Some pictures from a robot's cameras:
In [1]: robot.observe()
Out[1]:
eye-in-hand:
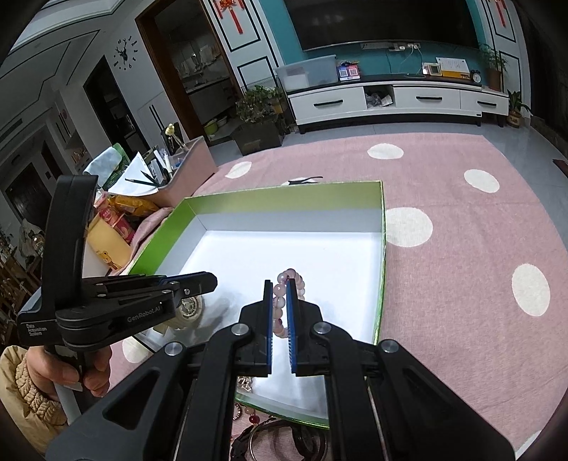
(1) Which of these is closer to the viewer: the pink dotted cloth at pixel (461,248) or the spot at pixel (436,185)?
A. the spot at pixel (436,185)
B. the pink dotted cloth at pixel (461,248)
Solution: B
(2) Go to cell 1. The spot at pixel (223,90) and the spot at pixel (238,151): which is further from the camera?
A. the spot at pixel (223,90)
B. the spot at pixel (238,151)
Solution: A
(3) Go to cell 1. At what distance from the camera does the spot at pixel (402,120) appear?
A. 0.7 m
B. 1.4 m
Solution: B
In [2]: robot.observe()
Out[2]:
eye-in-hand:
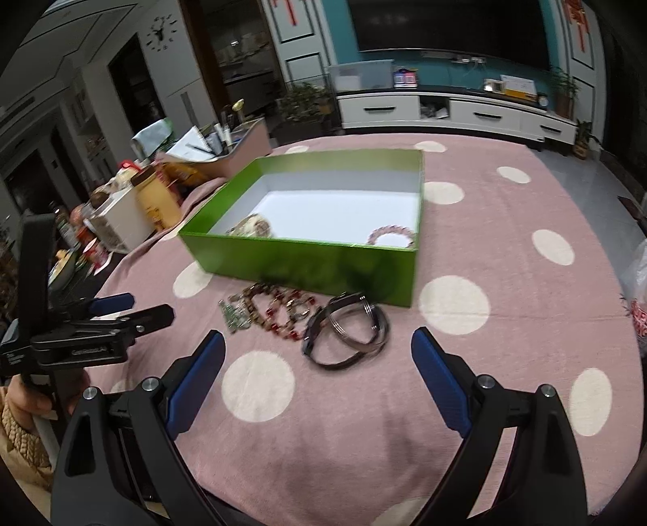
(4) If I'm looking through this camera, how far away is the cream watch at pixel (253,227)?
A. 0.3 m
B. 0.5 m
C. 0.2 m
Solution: A
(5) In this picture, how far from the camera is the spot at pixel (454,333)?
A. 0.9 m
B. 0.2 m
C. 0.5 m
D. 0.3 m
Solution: B
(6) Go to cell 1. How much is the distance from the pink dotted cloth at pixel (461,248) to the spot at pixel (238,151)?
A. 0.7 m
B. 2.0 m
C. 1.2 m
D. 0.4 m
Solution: B
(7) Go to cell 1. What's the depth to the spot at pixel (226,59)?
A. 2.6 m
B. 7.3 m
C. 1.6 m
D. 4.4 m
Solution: C
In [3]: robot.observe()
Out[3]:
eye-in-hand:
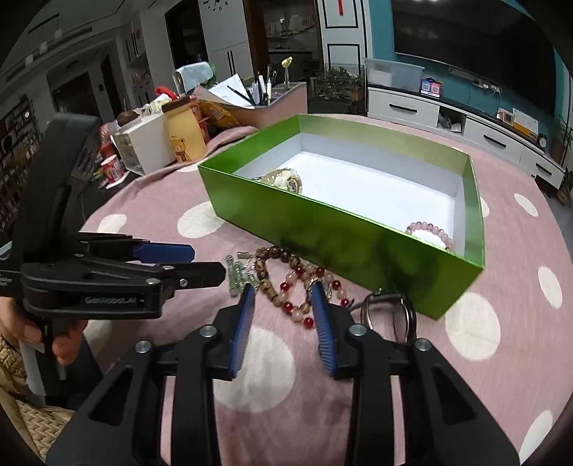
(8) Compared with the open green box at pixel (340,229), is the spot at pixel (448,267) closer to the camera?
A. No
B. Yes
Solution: B
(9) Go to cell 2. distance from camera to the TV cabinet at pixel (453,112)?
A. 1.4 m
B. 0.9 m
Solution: A
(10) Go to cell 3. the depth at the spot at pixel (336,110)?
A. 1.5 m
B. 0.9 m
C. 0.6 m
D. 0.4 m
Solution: A
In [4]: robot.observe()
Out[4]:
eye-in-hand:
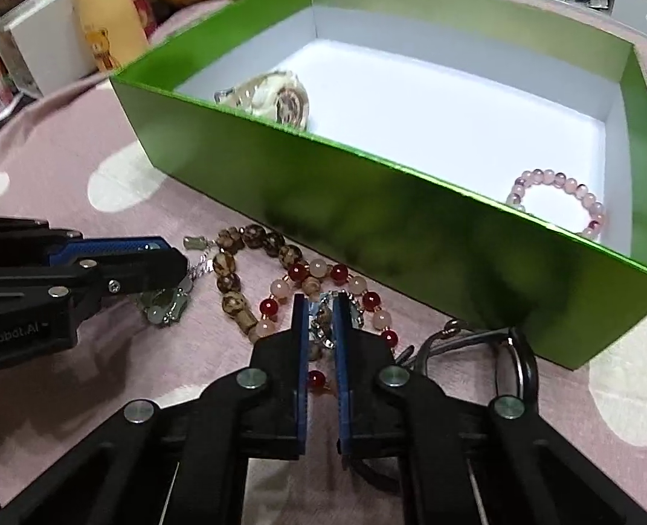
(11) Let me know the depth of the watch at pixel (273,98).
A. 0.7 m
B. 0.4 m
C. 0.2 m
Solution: C
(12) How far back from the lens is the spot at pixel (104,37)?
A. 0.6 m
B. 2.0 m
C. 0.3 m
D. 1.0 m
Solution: C
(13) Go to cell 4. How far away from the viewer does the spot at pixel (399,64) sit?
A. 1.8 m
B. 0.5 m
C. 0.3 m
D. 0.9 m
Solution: C
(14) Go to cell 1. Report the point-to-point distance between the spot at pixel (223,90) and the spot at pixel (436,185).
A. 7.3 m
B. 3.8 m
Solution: B
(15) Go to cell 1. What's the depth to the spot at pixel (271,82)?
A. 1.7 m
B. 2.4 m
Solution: A
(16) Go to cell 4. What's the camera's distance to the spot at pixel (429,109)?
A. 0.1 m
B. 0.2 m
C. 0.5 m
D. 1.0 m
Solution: B
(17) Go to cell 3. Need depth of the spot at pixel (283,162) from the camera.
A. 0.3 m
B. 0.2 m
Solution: A
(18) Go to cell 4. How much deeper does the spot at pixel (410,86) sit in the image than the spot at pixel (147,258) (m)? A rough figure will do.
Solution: 0.1 m.
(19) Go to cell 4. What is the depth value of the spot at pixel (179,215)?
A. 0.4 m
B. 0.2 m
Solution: B
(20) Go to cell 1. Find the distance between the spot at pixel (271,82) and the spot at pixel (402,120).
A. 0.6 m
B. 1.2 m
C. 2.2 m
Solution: B
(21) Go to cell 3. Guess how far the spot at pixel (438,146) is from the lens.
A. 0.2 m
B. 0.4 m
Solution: A
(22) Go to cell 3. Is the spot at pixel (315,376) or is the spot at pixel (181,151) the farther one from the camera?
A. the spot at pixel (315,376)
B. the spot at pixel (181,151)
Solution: B
